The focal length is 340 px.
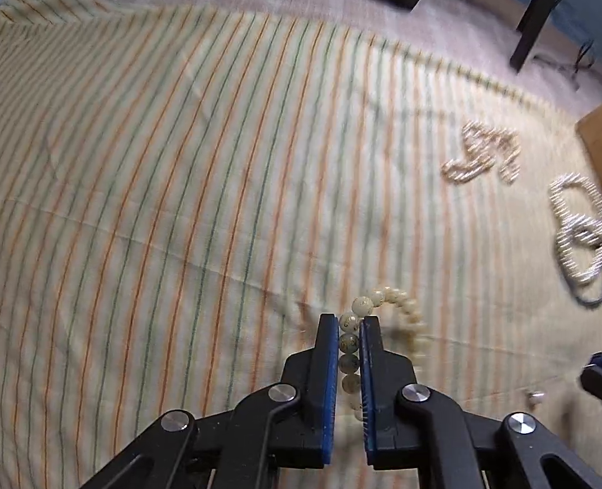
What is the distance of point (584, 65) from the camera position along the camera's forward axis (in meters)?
0.346

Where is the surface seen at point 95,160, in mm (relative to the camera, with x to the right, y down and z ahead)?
(-104, -40, 147)

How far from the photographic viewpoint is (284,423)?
0.230ft

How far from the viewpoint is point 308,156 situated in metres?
0.174

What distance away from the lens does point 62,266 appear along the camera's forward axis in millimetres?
129

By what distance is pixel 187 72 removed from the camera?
0.174 metres

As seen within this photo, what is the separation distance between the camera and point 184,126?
16.3cm

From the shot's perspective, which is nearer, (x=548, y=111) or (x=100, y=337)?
(x=100, y=337)

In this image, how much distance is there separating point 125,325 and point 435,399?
121 millimetres

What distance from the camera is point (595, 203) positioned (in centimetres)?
22.4

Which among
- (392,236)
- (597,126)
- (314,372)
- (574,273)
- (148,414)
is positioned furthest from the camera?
(597,126)

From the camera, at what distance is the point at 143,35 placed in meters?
0.175

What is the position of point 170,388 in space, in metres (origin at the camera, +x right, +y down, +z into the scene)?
(-0.055, 0.059, 0.127)

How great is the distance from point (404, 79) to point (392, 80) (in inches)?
0.45

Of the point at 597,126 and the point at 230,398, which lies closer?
the point at 230,398

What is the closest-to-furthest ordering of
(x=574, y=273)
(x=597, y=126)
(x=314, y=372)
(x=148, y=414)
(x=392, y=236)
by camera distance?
(x=314, y=372) → (x=148, y=414) → (x=392, y=236) → (x=574, y=273) → (x=597, y=126)

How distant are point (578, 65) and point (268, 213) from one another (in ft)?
1.707

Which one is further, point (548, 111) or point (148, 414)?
point (548, 111)

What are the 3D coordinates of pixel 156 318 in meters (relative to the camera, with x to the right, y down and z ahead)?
(-0.061, 0.031, 0.134)

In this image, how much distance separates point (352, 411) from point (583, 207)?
25.3 cm

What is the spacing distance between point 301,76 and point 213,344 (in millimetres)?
155

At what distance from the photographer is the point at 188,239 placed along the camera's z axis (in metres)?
0.147

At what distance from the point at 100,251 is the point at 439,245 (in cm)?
16.9
